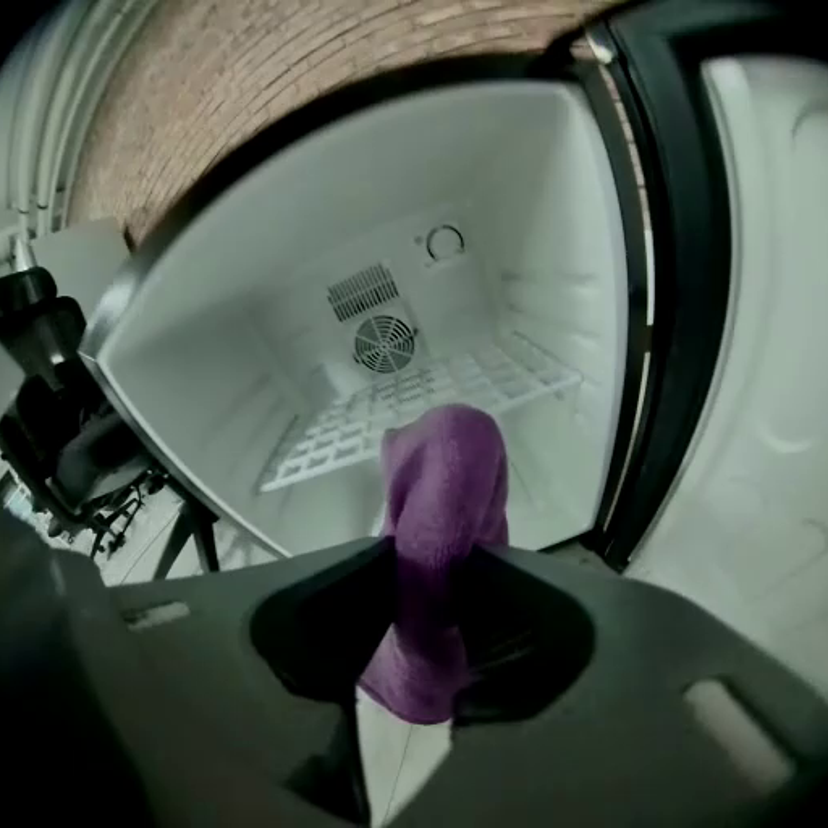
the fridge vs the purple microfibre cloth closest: The purple microfibre cloth
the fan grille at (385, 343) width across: 8 centimeters
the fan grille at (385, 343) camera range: 32 centimeters
